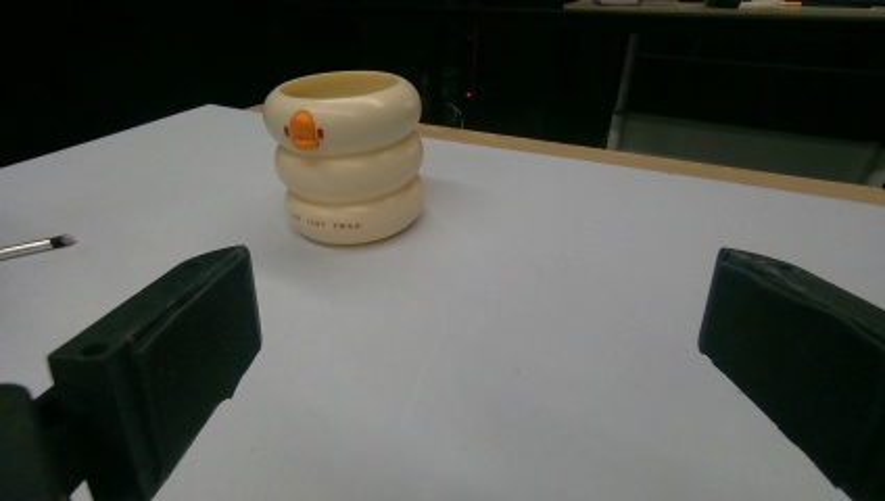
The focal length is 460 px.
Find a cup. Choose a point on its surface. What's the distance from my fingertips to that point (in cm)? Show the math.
Where the fingertips would meet: pixel (477, 276), depth ≈ 11.2 cm
Cup: pixel (343, 115), depth ≈ 26.1 cm
Forward = object depth − fingertip depth = 26.1 − 11.2 = 14.9 cm
Right of the fingertips ≈ -6.5 cm
Down from the fingertips ≈ -8.4 cm
Distance = √(forward² + right² + down²) = √(14.9² + (-6.5)² + (-8.4)²) = 18.3 cm
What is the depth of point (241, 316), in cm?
8.1
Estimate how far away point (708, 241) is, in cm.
30.7
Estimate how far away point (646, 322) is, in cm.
24.1
